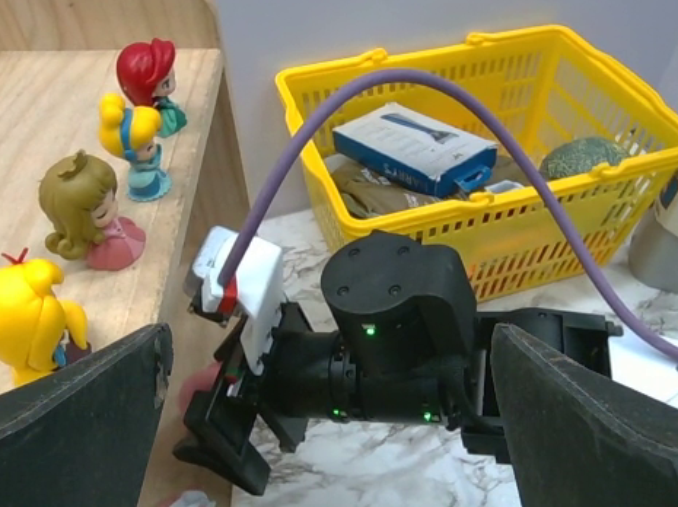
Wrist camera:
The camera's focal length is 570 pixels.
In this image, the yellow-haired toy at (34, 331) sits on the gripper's left.
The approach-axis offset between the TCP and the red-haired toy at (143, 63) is 21.5 centimetres.
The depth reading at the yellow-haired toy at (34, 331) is 20.6 centimetres.
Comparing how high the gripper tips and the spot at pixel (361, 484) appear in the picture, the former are higher.
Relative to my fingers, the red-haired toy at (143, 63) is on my left.
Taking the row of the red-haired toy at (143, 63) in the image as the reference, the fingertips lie below it.
